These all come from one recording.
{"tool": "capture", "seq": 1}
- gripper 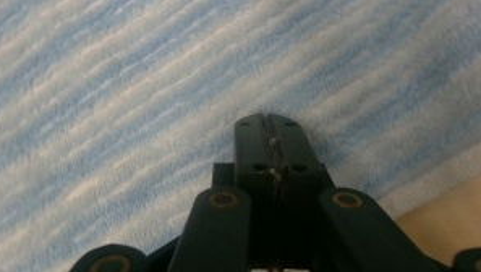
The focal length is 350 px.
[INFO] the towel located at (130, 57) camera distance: 132 millimetres
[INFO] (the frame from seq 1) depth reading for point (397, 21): 124 millimetres
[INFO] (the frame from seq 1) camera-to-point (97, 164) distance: 135 millimetres
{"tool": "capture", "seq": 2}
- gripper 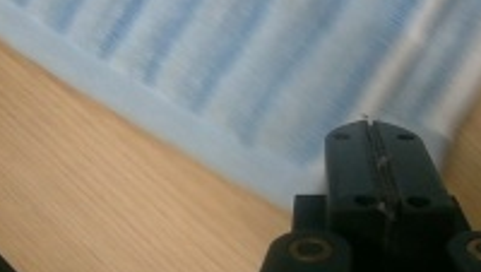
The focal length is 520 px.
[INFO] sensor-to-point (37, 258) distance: 169 millimetres
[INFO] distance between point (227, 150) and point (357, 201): 80 millimetres
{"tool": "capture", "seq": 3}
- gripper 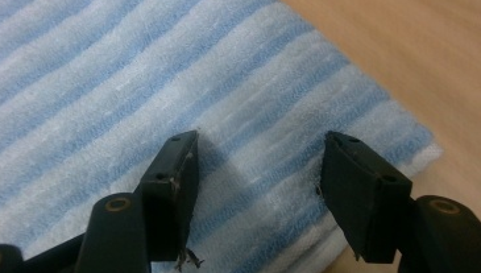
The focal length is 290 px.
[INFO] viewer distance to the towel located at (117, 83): 116 millimetres
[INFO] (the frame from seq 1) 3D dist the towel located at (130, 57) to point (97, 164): 43 millimetres
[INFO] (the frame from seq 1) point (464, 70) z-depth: 124 millimetres
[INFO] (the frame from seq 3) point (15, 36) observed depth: 131 millimetres
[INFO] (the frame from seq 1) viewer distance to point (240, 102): 130 millimetres
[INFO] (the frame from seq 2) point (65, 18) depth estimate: 187 millimetres
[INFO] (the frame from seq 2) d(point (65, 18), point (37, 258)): 79 millimetres
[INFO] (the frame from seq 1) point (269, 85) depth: 129 millimetres
